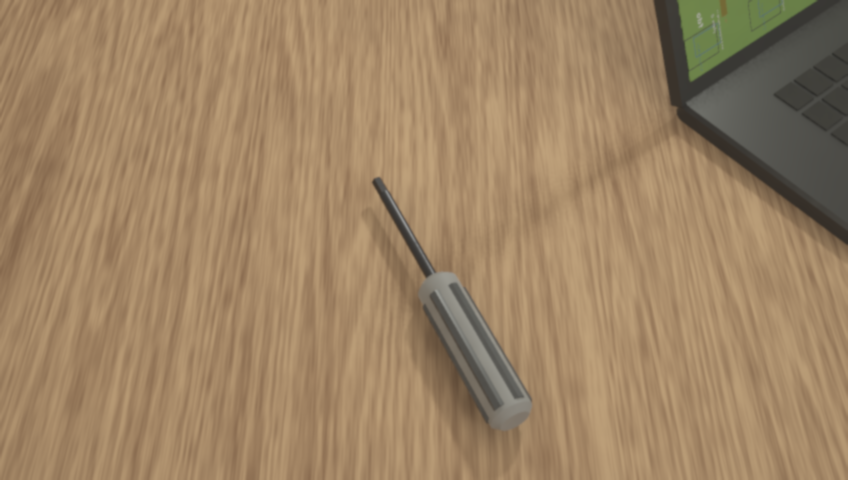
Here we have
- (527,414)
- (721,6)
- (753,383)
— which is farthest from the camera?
(721,6)

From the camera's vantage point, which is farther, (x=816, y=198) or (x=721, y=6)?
(x=721, y=6)

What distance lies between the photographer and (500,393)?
1.256 feet

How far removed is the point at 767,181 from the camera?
19.17 inches

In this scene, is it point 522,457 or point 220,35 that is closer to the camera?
point 522,457

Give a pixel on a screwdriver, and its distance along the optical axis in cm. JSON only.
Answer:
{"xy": [465, 335], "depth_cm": 39.9}

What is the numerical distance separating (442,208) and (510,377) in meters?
0.112

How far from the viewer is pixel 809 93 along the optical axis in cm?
52.0

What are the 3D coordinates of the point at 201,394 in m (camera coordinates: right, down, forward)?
(-0.095, 0.066, 0.396)

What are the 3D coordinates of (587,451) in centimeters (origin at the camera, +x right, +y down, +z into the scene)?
(6.9, 8.9, 39.1)

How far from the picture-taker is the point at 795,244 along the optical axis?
0.468m

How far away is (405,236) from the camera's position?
439mm

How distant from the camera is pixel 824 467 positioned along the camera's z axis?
0.394 m

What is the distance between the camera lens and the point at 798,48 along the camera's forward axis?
0.543 m

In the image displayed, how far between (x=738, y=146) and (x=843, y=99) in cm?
7.7

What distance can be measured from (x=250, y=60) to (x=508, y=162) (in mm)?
159

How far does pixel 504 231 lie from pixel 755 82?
18.0 centimetres

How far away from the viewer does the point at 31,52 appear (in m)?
0.518
